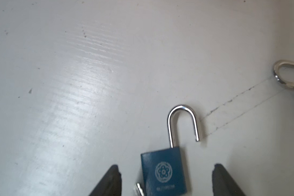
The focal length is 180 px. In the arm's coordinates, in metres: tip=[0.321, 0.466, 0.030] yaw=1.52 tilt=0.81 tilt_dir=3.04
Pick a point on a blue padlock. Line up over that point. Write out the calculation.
Blue padlock: at (163, 176)
Spot straight below the gripper: (164, 170)
Gap right in the picture ≈ -0.001 m
Gap up in the picture ≈ -0.002 m
Picture right, in the arm's axes = (cos(yaw), sin(yaw)) = (cos(1.52), sin(1.52)) = (0.051, 0.999)
Picture up, in the arm's axes = (-sin(yaw), cos(yaw)) = (-0.999, 0.051)
Move = gap right × picture right + gap up × picture up = -0.001 × (0.051, 0.999) + (-0.002) × (-0.999, 0.051) = (0.002, -0.001) m
Goal = tip + move = (0.321, 0.466) + (0.002, -0.001) = (0.323, 0.465) m
Length of the move = √(0.002² + (-0.001)²) = 0.002 m
Lined up already (within 0.02 m)? 0.002 < 0.02, so yes
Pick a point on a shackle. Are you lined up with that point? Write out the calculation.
Shackle: at (182, 122)
Spot straight below the gripper: (164, 170)
Gap right in the picture ≈ 0.014 m
Gap up in the picture ≈ 0.028 m
Picture right, in the arm's axes = (cos(yaw), sin(yaw)) = (cos(1.52), sin(1.52)) = (0.051, 0.999)
Picture up, in the arm's axes = (-sin(yaw), cos(yaw)) = (-0.999, 0.051)
Move = gap right × picture right + gap up × picture up = 0.014 × (0.051, 0.999) + 0.028 × (-0.999, 0.051) = (-0.027, 0.015) m
Goal = tip + move = (0.321, 0.466) + (-0.027, 0.015) = (0.294, 0.481) m
Length of the move = √((-0.027)² + 0.015²) = 0.031 m
Lined up (within 0.02 m)? 0.031 ≥ 0.02, so no
